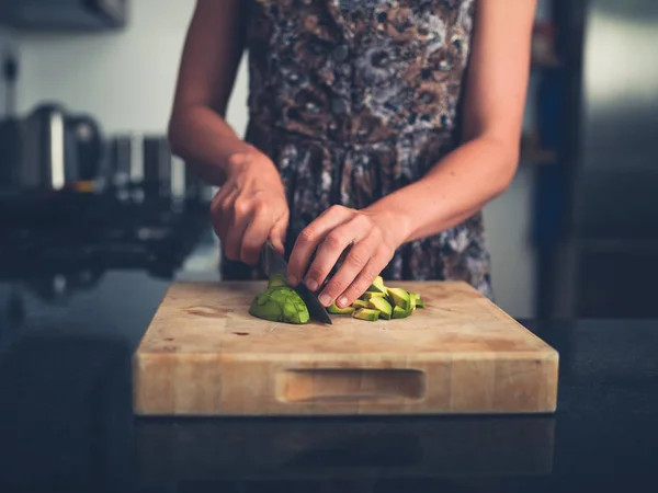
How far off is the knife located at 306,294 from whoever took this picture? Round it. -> approx. 1.15 m
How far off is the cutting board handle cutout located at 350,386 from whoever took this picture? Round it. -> approx. 1.01 m
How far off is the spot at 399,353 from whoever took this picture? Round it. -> approx. 1.02 m
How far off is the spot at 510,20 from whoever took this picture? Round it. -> approx. 1.40 m
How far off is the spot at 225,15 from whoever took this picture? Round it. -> approx. 1.48 m
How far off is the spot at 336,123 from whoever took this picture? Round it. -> approx. 1.42 m
